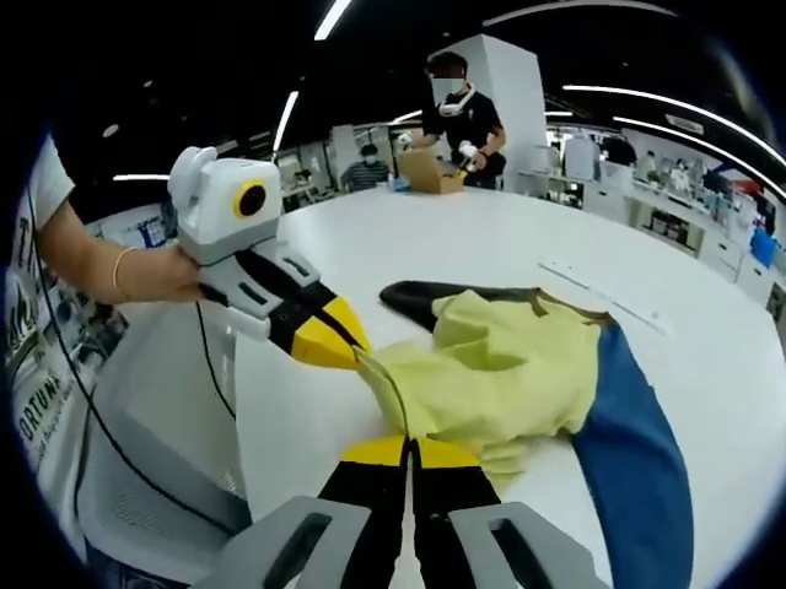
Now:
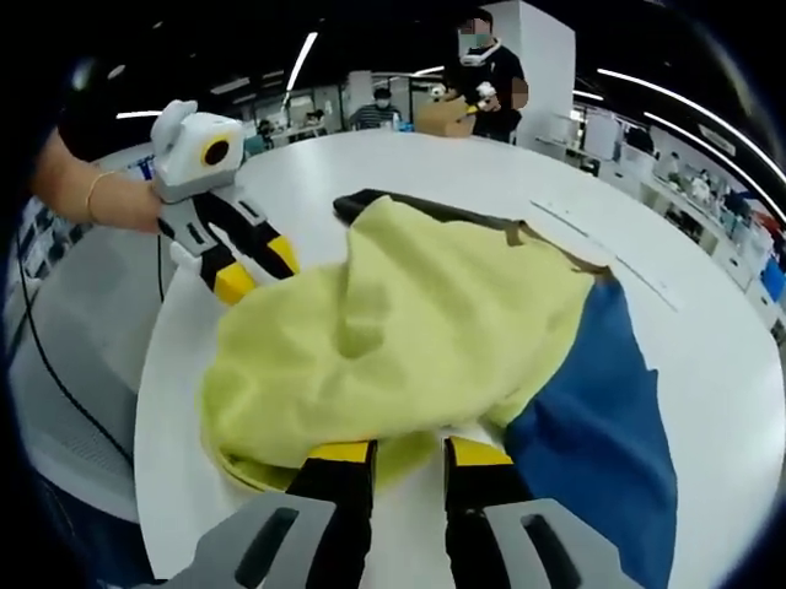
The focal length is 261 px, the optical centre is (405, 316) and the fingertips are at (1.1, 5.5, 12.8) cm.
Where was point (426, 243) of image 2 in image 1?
[485, 328]
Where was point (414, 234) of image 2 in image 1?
[475, 323]
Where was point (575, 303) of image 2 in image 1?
[592, 351]
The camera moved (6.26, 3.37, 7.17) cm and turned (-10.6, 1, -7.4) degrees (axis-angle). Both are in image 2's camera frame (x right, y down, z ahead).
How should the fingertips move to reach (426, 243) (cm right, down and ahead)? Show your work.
In image 1: (485, 328)
Lens distortion: too large to triangulate
Depth by eye: about 16.2 cm
Right of the camera: about 1.4 cm
Down from the camera: about -4.7 cm
From the fingertips = (right, down, depth) - fingertips = (1.4, -4.7, 16.2) - (1.1, 5.5, 12.8) = (0.3, -10.2, 3.4) cm
Between the fingers? no
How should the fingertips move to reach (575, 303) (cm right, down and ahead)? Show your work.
In image 1: (592, 351)
Lens distortion: too large to triangulate
Depth by eye: about 18.2 cm
Right of the camera: about 14.0 cm
Down from the camera: about -1.0 cm
From the fingertips = (right, down, depth) - fingertips = (14.0, -1.0, 18.2) - (1.1, 5.5, 12.8) = (12.9, -6.5, 5.4) cm
Between the fingers? no
